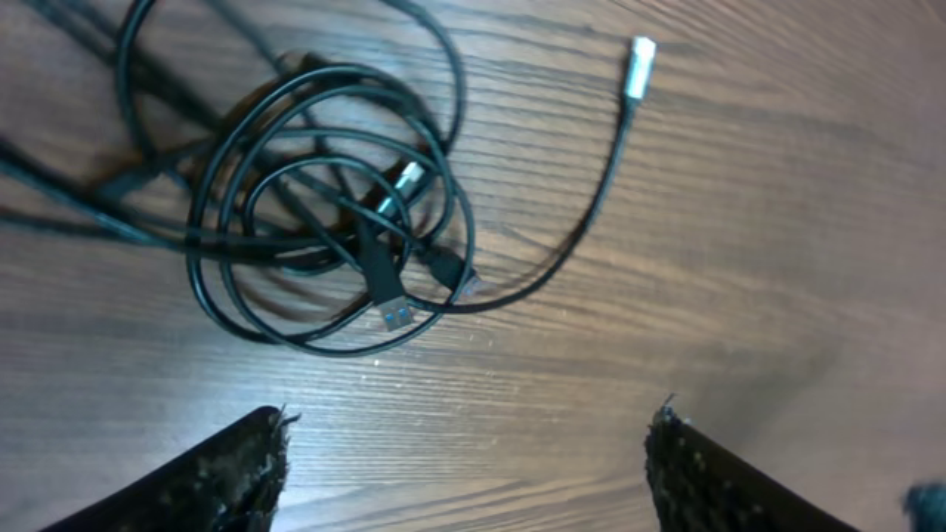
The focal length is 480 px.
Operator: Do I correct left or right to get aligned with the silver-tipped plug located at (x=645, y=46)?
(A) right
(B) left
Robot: A
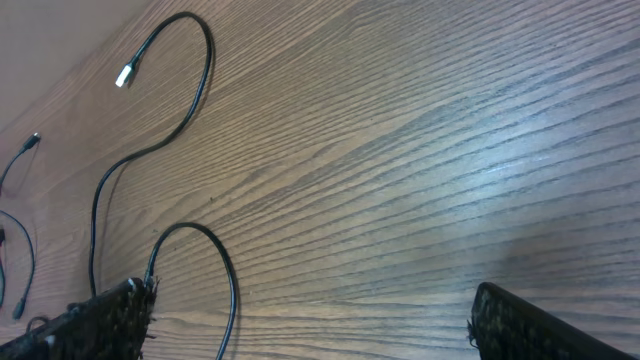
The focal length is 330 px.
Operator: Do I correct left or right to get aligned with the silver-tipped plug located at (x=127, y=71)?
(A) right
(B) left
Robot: B
